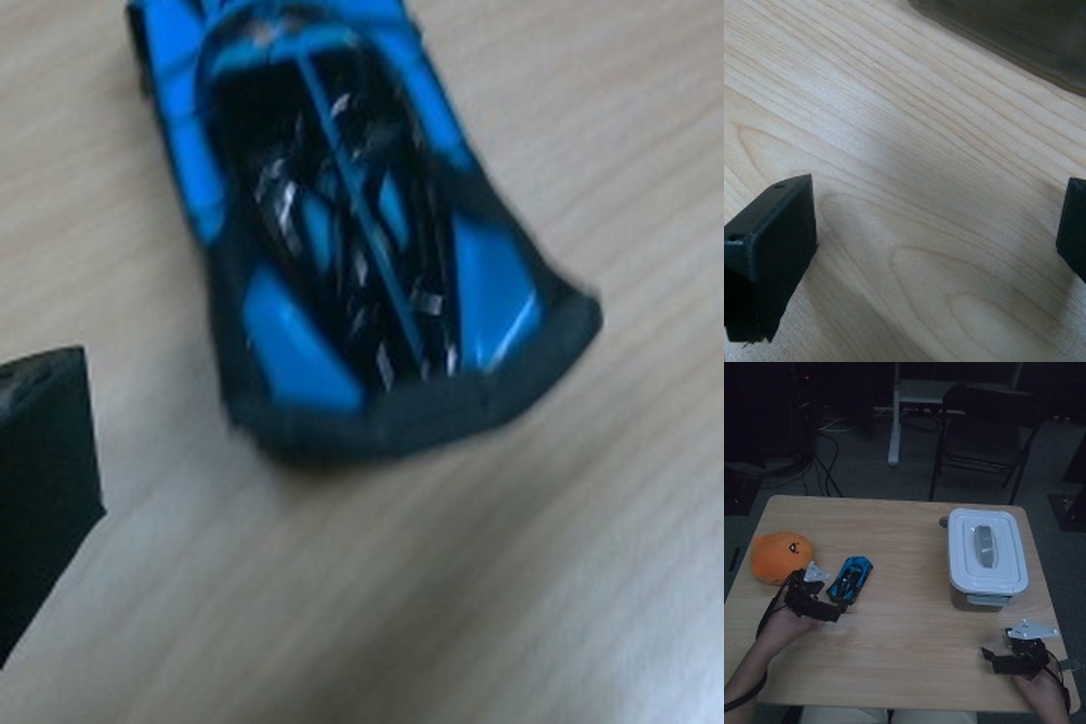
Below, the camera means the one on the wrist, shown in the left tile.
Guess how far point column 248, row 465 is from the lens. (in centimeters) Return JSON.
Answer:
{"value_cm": 14.6}
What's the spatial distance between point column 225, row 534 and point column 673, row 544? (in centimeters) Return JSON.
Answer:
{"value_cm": 9.0}
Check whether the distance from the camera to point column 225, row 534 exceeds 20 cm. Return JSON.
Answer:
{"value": false}
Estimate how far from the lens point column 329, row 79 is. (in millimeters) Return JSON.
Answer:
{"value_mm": 145}
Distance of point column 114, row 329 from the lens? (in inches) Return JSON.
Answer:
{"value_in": 6.2}
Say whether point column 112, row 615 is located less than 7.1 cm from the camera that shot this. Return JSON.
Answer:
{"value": false}
